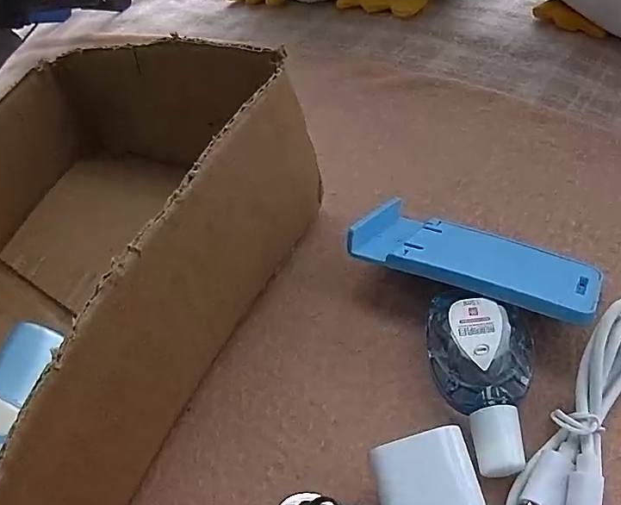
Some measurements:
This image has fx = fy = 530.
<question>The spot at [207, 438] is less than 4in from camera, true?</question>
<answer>Nope</answer>
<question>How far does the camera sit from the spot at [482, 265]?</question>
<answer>6.0in from the camera.</answer>
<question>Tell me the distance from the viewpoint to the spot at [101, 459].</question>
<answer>5.2in.</answer>
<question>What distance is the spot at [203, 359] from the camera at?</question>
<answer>About 6.5in.</answer>
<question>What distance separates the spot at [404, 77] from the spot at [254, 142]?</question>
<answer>Roughly 5.0in.</answer>
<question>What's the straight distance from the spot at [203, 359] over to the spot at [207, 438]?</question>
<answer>Around 1.0in.</answer>
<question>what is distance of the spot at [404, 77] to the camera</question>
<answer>Looks like 9.8in.</answer>
